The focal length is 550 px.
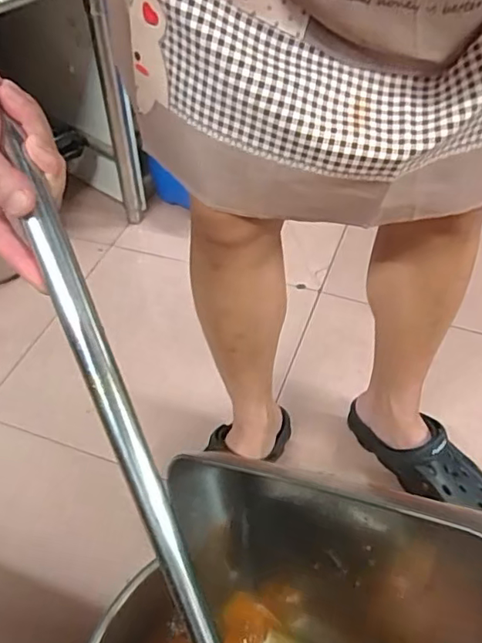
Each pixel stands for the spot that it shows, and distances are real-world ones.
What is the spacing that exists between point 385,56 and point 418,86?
0.135 feet

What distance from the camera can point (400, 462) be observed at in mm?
805

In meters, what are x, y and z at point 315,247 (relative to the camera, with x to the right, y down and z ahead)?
(0.155, -0.155, 1.196)

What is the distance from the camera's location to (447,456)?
0.812 meters

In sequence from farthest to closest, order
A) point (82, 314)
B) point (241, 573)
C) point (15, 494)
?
point (15, 494)
point (241, 573)
point (82, 314)

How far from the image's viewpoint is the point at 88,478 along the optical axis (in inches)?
35.52

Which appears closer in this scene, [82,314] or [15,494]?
[82,314]

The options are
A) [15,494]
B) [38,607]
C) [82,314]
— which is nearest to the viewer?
[82,314]

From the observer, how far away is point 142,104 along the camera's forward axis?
1.693ft

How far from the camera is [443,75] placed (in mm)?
467

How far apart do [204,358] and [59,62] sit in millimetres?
699

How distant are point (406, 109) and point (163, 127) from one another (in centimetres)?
21.5

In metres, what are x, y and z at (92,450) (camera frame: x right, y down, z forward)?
(-0.258, 0.225, 0.934)

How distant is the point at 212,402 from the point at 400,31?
744 mm

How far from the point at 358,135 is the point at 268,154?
75mm

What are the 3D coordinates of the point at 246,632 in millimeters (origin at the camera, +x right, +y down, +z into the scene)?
(3, 247, 429)

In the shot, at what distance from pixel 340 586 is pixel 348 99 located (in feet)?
1.265

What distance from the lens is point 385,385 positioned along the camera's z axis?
0.814m

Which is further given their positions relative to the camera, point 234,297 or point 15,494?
point 15,494

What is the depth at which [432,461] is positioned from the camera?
803 millimetres

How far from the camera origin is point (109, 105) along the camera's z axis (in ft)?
3.685

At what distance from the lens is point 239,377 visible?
2.456 feet
